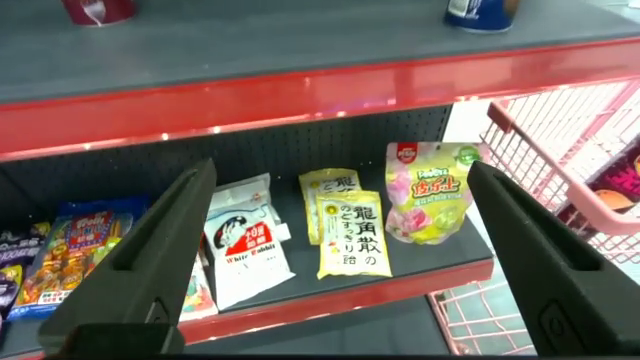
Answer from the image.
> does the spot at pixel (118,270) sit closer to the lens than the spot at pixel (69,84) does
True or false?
true
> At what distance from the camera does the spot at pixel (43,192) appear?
25.1in
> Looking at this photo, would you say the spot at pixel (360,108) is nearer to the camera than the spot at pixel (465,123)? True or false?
true
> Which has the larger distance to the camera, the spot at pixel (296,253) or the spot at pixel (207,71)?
the spot at pixel (296,253)
